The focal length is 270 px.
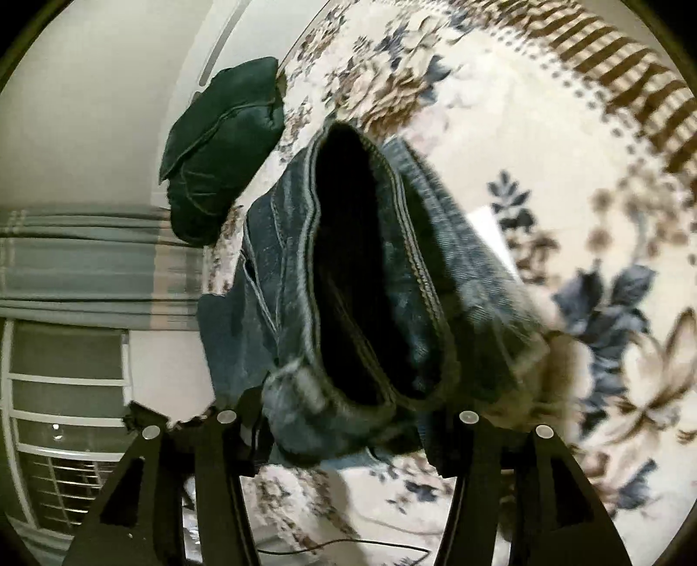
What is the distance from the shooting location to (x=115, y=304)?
1.17m

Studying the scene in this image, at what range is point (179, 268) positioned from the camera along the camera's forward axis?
4.994ft

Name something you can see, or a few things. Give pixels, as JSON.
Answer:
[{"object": "denim", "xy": [348, 278]}]

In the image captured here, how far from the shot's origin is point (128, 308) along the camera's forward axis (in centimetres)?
121.8

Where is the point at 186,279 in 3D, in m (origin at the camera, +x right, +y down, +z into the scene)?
(-1.036, -0.097, 1.527)

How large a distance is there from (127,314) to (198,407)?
714 mm

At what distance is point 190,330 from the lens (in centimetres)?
144.0

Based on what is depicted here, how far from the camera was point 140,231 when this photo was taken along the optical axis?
142.0cm

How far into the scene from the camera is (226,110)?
66.1 centimetres

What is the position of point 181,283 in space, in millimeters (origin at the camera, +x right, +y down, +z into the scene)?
(-1057, -68, 1499)

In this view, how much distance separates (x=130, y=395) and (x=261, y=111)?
1.61m

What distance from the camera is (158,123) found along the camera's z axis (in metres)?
0.89

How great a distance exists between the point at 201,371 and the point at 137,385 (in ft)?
1.46

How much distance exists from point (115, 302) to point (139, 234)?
0.52 m

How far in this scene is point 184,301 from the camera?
1.48 metres
